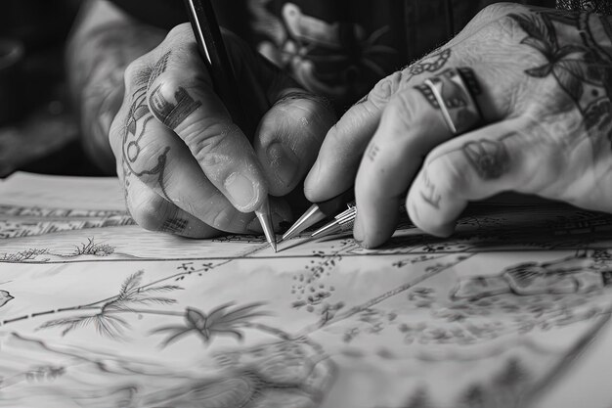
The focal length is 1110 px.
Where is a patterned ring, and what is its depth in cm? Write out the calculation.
Location: (455, 99)
Edge pixels: (442, 71), (470, 129)
Size in pixels = √((470 - 442)² + (129 - 71)²) = 64 px
Actual size ≈ 2.3 cm
Distance = focal length · actual size / size in pixels = 1110 · 2.3 / 64 = 39.9 cm
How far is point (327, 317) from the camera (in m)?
0.38
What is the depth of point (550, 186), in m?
0.39
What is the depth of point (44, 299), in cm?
42.6
